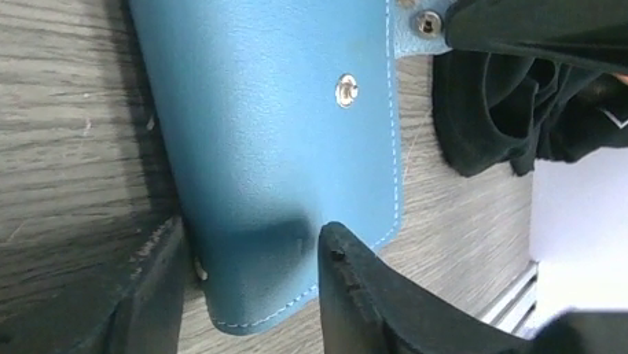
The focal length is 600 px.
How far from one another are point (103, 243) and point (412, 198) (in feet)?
0.645

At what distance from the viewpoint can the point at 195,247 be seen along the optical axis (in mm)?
145

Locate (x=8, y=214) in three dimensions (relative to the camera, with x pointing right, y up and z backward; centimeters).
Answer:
(-5.9, -0.7, -10.9)

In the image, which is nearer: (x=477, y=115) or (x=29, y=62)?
(x=29, y=62)

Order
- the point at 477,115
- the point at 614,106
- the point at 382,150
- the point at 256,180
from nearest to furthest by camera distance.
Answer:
the point at 256,180 < the point at 382,150 < the point at 477,115 < the point at 614,106

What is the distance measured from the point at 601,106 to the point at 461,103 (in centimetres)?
25.4

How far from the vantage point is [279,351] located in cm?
20.0

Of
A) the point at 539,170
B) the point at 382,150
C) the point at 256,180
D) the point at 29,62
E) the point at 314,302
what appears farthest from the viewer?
the point at 539,170

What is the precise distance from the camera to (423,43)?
0.194 metres

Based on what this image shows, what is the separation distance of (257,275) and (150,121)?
4.5 centimetres

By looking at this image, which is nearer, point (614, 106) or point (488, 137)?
point (488, 137)

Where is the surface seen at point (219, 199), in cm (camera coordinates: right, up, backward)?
(-2.2, -0.5, -13.5)

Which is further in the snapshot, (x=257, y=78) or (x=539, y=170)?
(x=539, y=170)

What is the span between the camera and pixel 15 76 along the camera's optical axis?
0.355 ft

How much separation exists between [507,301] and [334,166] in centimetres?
40.8

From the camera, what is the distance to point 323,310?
0.415 ft

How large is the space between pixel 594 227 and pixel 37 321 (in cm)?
60.8

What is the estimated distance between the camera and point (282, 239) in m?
0.145

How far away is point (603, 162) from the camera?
1.938 ft

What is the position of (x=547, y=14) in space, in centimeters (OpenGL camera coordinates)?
(6.7, 4.7, -17.8)

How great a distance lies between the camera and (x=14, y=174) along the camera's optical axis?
0.358ft

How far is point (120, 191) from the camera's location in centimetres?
13.3
